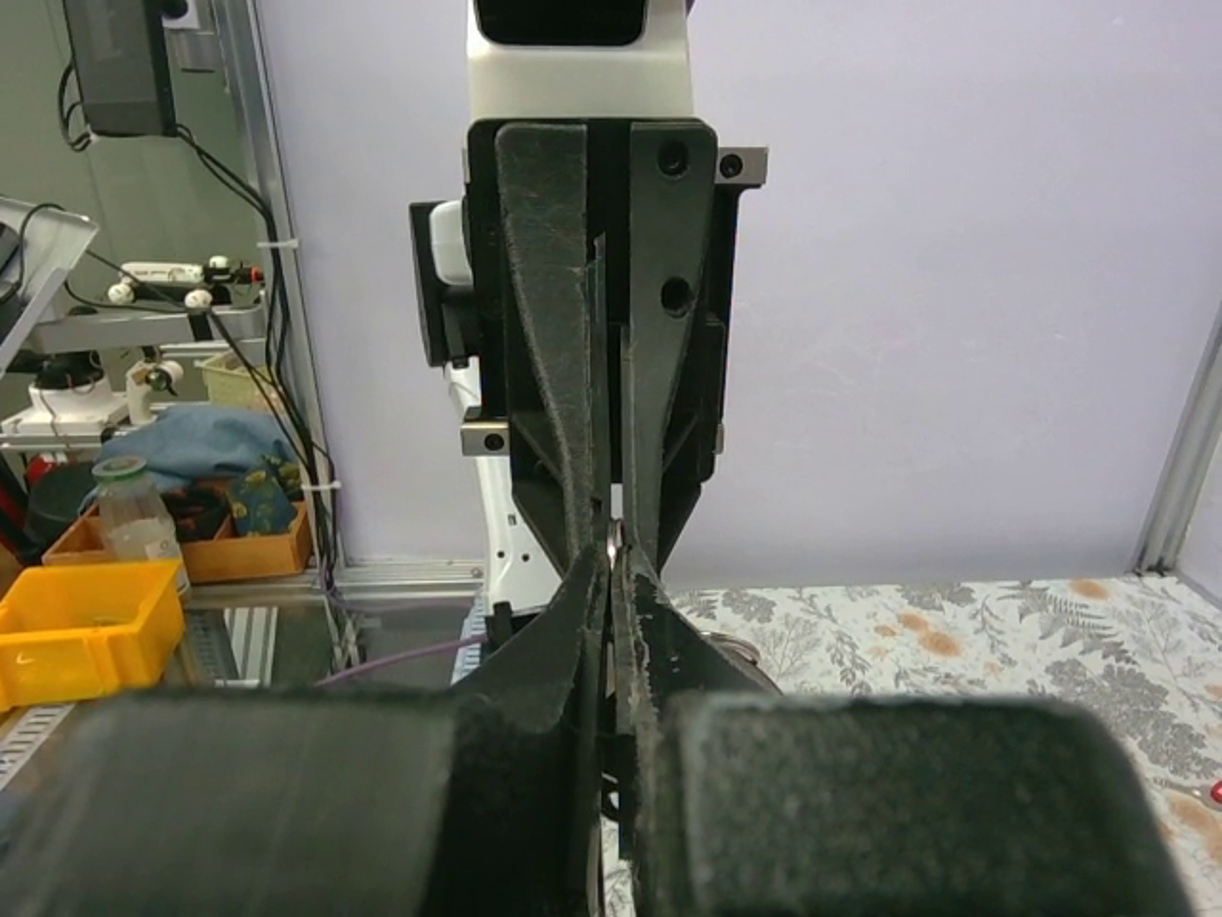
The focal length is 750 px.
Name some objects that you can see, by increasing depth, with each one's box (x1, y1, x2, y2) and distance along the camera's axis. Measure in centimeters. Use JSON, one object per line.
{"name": "black monitor", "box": [63, 0, 176, 138], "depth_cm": 52.4}
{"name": "yellow plastic bin", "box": [0, 562, 185, 711], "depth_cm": 63.0}
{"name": "glass jar", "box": [94, 457, 189, 598], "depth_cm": 74.3}
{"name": "orange box", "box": [42, 502, 313, 585], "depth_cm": 82.7}
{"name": "blue cloth", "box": [99, 405, 294, 491], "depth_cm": 96.9}

